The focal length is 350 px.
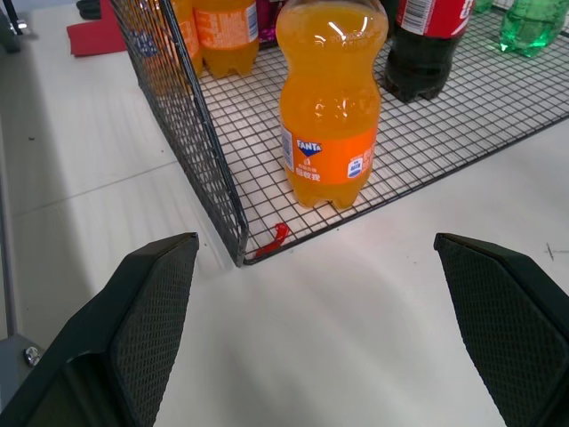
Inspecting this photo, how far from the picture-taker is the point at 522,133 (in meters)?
0.314

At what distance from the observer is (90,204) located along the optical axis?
0.263 metres

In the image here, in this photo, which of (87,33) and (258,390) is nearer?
(258,390)

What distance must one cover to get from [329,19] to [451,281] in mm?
138

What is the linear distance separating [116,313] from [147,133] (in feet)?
0.932

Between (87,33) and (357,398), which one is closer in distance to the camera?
(357,398)

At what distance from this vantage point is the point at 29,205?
26.2 cm

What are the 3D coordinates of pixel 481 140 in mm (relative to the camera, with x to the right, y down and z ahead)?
(174, -66, 308)

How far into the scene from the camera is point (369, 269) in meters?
0.225

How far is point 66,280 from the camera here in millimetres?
221

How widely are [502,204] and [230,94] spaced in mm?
260

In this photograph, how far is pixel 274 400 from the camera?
0.177 m

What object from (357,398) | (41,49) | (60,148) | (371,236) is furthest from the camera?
(41,49)

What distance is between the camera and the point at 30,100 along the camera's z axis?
0.348 metres

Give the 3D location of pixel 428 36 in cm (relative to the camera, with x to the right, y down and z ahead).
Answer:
(12.0, -14.9, 28.9)

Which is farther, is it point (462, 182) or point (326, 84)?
point (462, 182)

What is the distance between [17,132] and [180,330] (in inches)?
13.04

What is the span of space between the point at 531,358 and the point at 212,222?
0.210 metres

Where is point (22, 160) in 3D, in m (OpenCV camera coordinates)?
(-0.221, -0.046, 0.294)

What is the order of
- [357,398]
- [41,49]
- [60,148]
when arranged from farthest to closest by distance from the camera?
[41,49] > [60,148] > [357,398]

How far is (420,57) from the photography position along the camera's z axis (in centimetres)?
30.6

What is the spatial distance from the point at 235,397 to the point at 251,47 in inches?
12.21

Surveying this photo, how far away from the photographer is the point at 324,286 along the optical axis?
0.217 m
